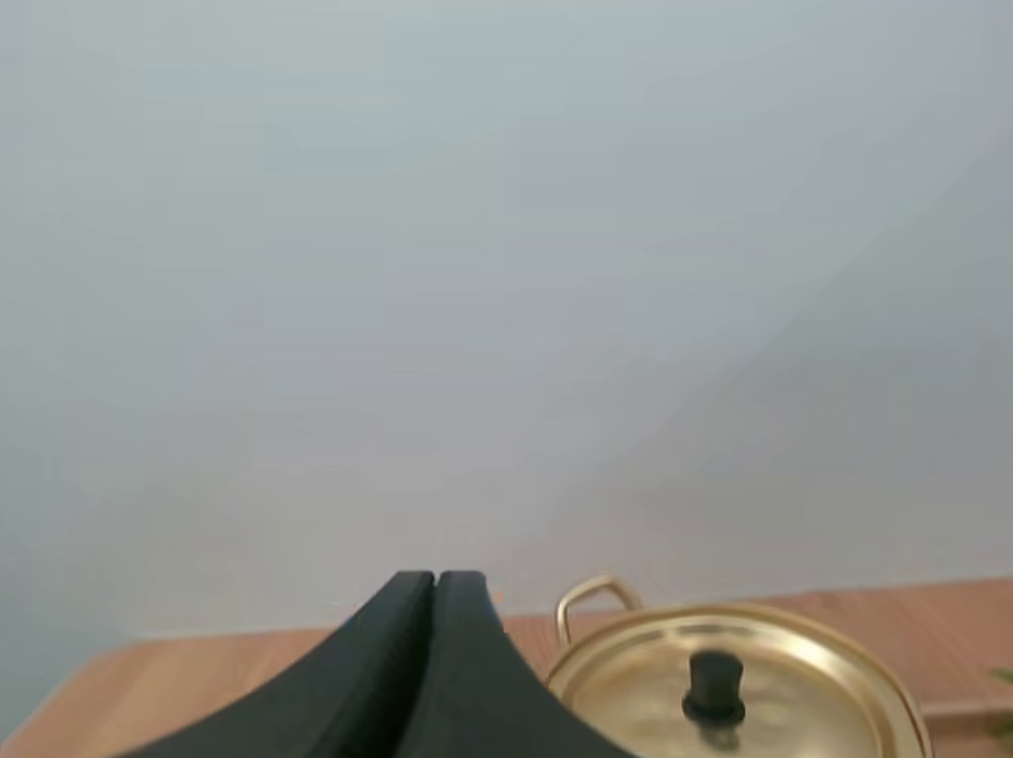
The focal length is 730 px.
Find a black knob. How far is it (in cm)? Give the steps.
Pixel: (714, 702)
Edges: (714, 650), (714, 727)
Size in pixels = 727 - 650 = 77 px
Actual size ~ 3.2 cm
Depth = focal length * actual size / size in pixels = 730 * 3.2 / 77 = 30.3 cm
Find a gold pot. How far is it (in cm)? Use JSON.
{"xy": [789, 732], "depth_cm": 31.0}
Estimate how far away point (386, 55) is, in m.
0.41
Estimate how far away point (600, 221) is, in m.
0.45
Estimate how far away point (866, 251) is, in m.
0.45
